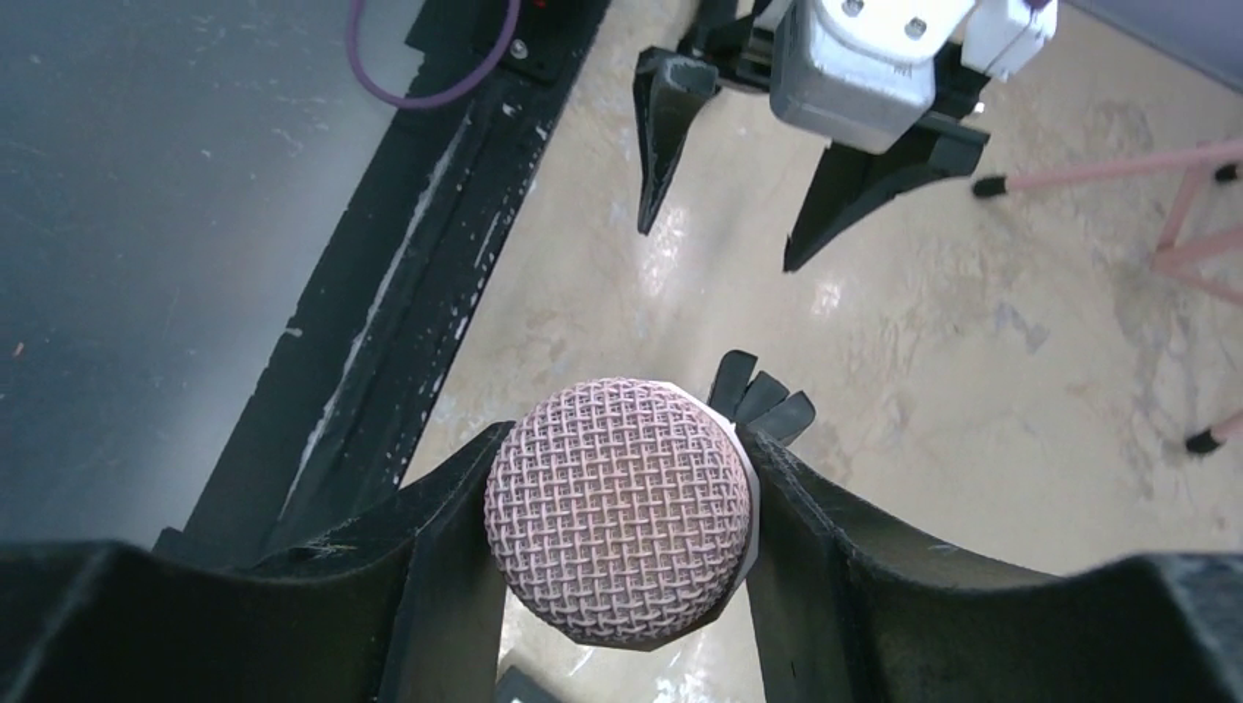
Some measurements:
The breadth of the pale pink tapered plastic microphone is about 4.6 centimetres.
Along the camera's viewing axis, the pale pink tapered plastic microphone is 10.7 centimetres out.
